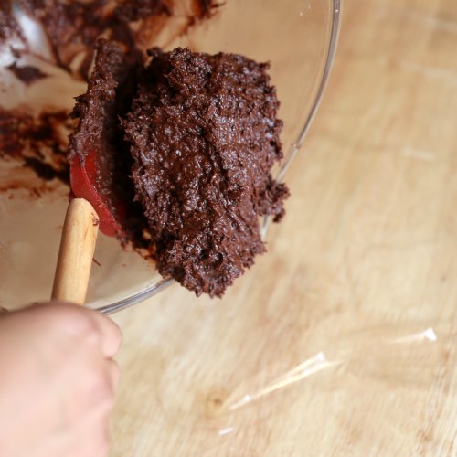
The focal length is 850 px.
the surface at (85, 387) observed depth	33cm
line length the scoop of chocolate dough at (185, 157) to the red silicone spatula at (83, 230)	6cm
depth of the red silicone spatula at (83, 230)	40cm
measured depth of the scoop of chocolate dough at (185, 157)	41cm
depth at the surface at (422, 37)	55cm
